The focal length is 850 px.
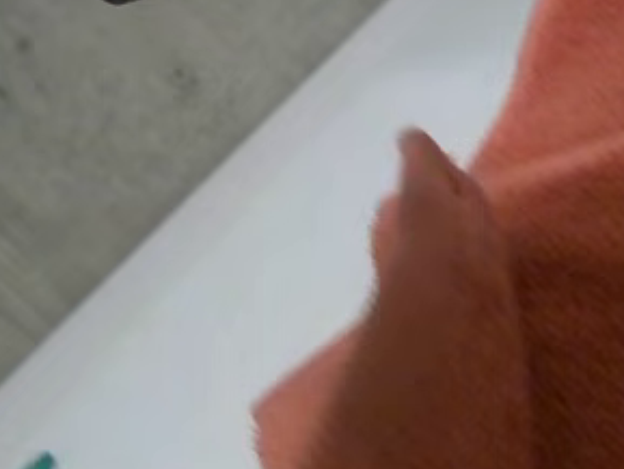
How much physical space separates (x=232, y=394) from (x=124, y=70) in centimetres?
41.5

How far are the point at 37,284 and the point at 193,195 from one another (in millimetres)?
131

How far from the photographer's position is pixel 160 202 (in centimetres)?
70.8

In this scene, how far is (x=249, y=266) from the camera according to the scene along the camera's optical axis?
45.4 cm

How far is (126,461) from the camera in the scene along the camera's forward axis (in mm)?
369

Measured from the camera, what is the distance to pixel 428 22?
0.613 meters

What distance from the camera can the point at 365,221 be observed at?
39.0 cm

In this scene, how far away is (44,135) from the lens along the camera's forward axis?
669mm

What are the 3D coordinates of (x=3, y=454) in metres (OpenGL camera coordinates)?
(-0.166, -0.119, -0.502)

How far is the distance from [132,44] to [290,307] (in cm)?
39.8

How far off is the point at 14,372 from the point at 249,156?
228mm

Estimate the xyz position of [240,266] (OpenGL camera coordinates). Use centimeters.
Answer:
(-3.6, -1.7, -46.6)

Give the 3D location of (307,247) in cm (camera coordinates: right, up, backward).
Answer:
(-0.1, -0.6, -41.7)

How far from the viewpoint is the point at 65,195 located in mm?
675

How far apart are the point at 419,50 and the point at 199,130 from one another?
236 millimetres

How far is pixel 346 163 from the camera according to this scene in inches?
18.72

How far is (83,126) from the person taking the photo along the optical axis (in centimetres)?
68.1
